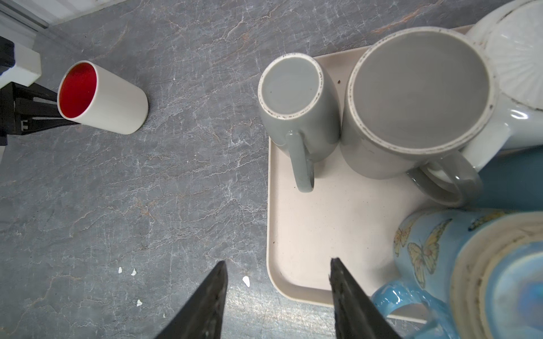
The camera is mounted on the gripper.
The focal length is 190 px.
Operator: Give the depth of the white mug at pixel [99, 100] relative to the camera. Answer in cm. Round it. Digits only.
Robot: 27
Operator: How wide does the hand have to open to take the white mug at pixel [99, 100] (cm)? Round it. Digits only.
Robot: 8
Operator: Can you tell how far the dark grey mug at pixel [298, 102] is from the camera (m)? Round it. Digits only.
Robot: 0.14
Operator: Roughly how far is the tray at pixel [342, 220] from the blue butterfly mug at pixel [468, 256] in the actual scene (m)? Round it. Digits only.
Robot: 0.12
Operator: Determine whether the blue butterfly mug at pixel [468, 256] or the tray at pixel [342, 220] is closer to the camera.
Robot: blue butterfly mug
